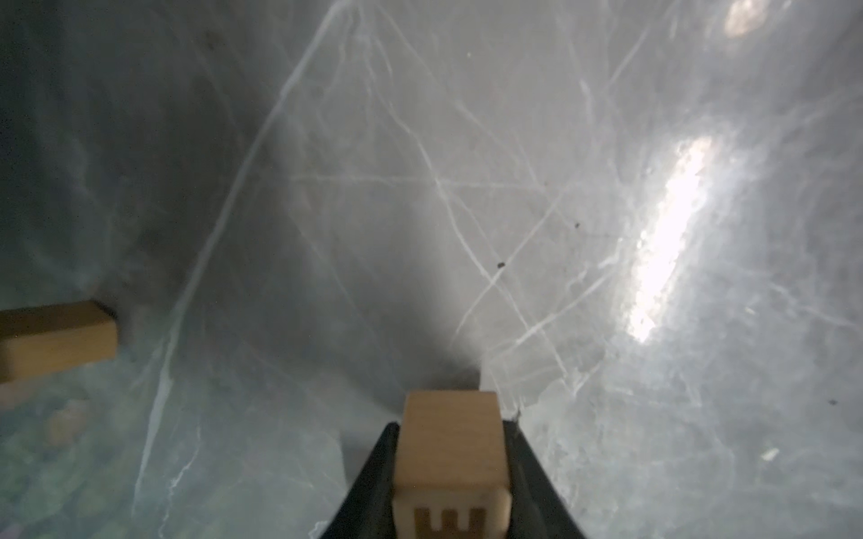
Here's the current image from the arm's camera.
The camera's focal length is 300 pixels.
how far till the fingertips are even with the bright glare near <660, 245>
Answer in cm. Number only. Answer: 1.6
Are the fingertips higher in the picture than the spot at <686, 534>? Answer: yes
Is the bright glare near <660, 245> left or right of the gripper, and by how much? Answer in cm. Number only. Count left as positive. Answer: -6.0
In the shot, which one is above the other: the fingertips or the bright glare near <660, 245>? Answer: the bright glare near <660, 245>
